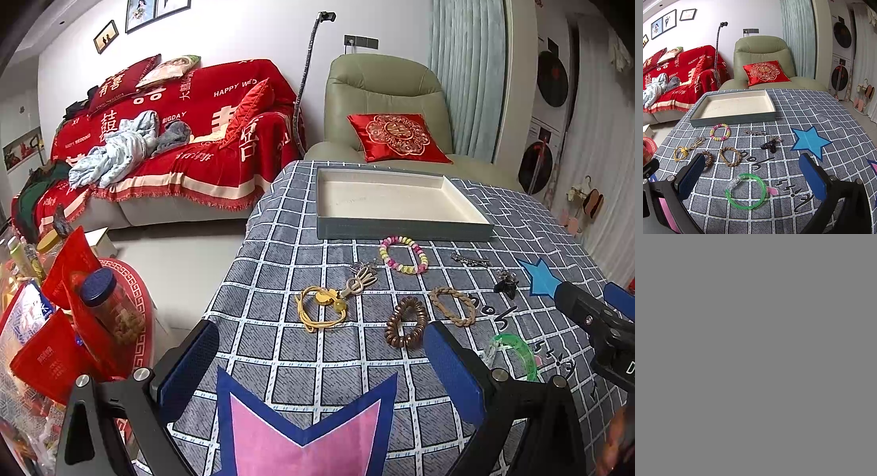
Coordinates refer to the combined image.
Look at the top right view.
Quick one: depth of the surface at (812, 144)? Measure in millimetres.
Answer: 268 mm.
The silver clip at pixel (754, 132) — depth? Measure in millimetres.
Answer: 308 mm.
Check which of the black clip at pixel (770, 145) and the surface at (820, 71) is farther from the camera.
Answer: The surface at (820, 71).
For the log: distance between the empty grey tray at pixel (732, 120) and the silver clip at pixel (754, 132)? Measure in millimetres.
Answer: 80 mm.
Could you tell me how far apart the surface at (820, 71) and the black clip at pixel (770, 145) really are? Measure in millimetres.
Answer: 1327 mm.
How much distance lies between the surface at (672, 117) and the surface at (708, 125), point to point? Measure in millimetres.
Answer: 1134 mm.
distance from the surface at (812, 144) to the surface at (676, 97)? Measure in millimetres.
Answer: 1260 mm.
